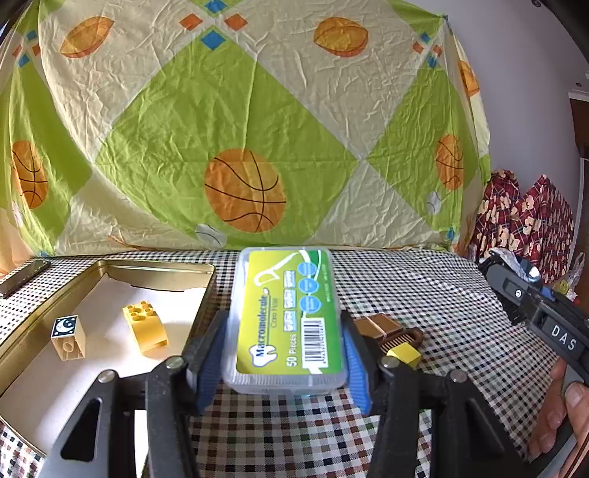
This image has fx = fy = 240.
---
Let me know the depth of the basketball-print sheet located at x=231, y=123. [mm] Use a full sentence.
The camera sees the basketball-print sheet located at x=231, y=123 at a depth of 386 millimeters.

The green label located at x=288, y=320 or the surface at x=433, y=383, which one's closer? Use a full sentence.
In this photo, of the surface at x=433, y=383 and the green label located at x=288, y=320, the one closer to the camera is the surface at x=433, y=383.

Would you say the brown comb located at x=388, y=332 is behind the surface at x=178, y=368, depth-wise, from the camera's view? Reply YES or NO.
YES

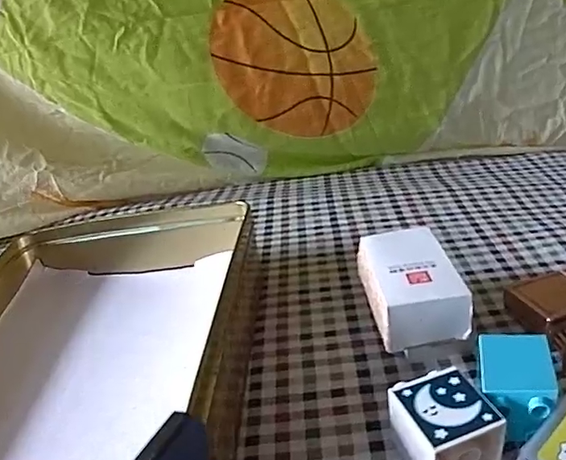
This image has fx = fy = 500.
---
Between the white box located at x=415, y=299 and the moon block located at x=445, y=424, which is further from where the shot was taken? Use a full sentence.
Of the moon block located at x=445, y=424 and the white box located at x=415, y=299, the more distant from the viewpoint is the white box.

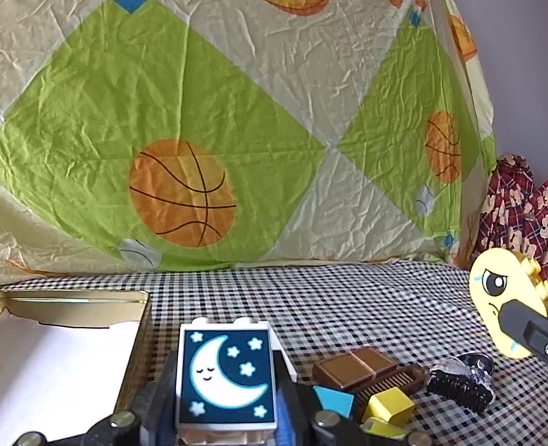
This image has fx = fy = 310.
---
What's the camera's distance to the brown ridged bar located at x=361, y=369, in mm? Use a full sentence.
In this image, the depth of the brown ridged bar located at x=361, y=369 is roughly 245 millimeters.

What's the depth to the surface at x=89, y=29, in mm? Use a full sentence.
The surface at x=89, y=29 has a depth from the camera of 326 millimeters.

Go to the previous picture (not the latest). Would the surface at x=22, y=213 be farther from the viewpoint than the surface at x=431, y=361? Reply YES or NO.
YES

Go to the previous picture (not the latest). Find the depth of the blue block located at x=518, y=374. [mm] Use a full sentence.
The z-distance from the camera to the blue block located at x=518, y=374 is 175 millimeters.

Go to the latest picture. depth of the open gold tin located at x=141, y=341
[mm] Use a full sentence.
The depth of the open gold tin located at x=141, y=341 is 217 millimeters.

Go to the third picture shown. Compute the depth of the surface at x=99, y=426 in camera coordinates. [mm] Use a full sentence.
The z-distance from the camera to the surface at x=99, y=426 is 58 millimeters.

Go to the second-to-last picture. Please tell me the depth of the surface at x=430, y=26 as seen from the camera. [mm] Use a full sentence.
Along the camera's viewing axis, the surface at x=430, y=26 is 436 millimeters out.

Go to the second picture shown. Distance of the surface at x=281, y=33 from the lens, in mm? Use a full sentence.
The z-distance from the camera to the surface at x=281, y=33 is 431 millimeters.

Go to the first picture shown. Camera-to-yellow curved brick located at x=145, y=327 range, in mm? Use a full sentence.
From where the picture was taken, the yellow curved brick located at x=145, y=327 is about 181 millimeters away.

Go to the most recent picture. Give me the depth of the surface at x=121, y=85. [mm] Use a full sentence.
The distance between the lens and the surface at x=121, y=85 is 363 millimeters.

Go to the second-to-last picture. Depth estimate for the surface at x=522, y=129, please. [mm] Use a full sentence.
The depth of the surface at x=522, y=129 is 491 millimeters.

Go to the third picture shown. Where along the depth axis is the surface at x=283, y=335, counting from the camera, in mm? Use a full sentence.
From where the picture was taken, the surface at x=283, y=335 is about 326 millimeters away.

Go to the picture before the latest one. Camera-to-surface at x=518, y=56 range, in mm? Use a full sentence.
The surface at x=518, y=56 is at a depth of 453 millimeters.

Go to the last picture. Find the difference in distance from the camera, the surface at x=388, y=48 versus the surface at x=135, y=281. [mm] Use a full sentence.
The surface at x=388, y=48 is farther from the camera than the surface at x=135, y=281 by 99 millimeters.

